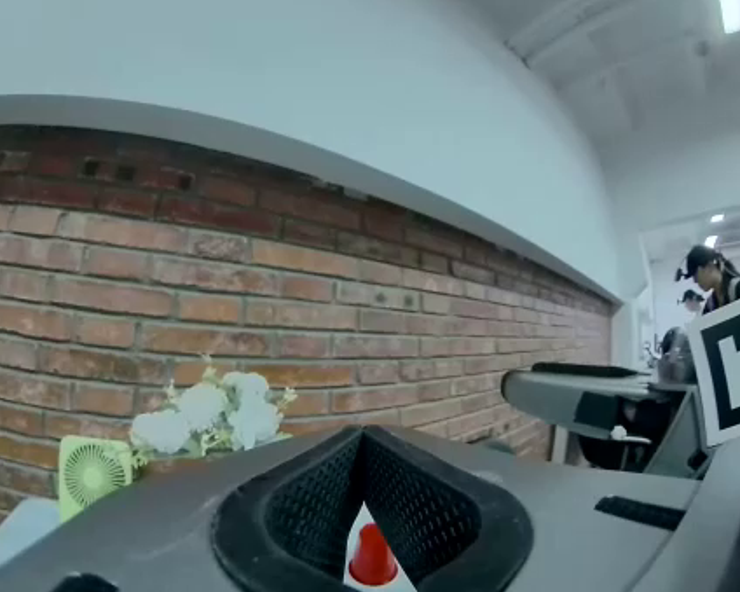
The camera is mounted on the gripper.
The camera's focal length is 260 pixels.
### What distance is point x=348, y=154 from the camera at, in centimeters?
44.1 cm

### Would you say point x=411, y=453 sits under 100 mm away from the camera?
Yes

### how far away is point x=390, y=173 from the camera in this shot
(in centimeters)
49.1 cm

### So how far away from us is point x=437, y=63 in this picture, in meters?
0.641 m

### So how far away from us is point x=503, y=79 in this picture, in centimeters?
90.8 cm

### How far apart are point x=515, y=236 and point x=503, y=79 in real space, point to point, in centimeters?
80.0 cm

